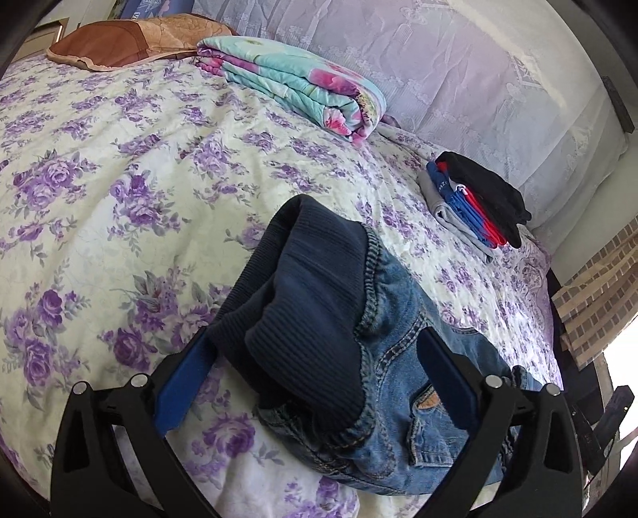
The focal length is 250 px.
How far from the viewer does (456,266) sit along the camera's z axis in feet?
1.23

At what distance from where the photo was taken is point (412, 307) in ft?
0.40

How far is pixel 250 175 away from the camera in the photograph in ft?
0.66

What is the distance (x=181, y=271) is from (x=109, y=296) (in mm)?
42

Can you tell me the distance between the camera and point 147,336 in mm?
84

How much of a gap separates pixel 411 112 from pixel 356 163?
1.822 feet

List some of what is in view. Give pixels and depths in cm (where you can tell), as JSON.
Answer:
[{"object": "folded floral blanket", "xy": [302, 87], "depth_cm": 38.2}, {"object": "brown pillow", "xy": [132, 36]}, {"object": "flowered bed", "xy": [119, 179], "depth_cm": 10.5}, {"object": "dark ribbed waistband", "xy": [302, 318], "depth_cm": 7.4}]

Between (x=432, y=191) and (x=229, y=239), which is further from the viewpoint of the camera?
(x=432, y=191)

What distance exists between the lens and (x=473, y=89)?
0.55m

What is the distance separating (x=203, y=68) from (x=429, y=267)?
0.58 metres

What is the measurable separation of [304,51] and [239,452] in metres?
0.83

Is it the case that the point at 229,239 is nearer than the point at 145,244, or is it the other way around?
the point at 145,244

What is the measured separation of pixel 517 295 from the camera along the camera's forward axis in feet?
1.89

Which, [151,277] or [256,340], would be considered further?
[151,277]

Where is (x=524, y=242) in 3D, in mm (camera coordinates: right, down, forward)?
(792, -73, 681)

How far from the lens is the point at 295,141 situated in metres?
0.30

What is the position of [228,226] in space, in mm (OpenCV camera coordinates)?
(-57, -23, 151)

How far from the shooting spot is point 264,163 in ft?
0.74
